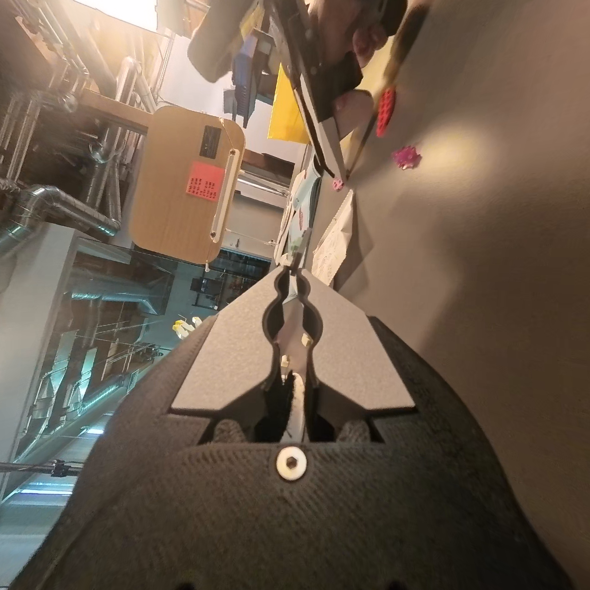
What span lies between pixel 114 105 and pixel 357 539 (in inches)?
148.27

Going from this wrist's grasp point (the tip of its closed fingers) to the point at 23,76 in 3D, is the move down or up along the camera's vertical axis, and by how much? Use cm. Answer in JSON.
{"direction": "up", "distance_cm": 194.2}

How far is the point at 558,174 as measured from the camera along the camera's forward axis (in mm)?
80

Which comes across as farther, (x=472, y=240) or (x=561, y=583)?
(x=472, y=240)

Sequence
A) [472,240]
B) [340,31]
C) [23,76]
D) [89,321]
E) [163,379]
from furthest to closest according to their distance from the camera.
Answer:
[89,321] → [23,76] → [340,31] → [472,240] → [163,379]

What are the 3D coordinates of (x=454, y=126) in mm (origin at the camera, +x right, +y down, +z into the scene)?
(85, -90, 131)

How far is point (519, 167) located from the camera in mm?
92

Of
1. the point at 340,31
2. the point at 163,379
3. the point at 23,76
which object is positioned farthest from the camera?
the point at 23,76

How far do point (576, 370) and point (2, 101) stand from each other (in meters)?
3.905

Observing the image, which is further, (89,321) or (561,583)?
(89,321)

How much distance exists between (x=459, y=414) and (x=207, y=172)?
66.3 centimetres

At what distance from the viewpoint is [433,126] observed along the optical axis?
149mm

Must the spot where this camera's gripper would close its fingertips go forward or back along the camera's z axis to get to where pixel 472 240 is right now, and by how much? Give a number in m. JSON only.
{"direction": "back", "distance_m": 0.048}

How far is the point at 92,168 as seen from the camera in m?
3.040

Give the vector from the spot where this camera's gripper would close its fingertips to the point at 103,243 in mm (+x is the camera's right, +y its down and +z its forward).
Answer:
(-2388, -623, 2937)

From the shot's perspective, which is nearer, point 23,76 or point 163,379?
point 163,379

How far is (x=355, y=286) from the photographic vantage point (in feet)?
0.637

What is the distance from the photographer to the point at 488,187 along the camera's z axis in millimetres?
103

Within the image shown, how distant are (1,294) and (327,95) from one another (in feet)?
11.583

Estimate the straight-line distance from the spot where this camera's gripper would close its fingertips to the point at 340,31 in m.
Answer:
0.219

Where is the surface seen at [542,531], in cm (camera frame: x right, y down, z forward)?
(6.3, 6.1, 6.4)

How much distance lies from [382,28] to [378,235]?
0.651ft

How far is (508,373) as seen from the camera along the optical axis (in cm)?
8.0

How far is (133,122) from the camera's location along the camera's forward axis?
2.639 meters

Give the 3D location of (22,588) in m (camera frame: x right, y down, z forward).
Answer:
(-0.043, 0.047, 0.039)

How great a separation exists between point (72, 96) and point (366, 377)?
3.586 meters

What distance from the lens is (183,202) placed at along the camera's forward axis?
1.954 ft
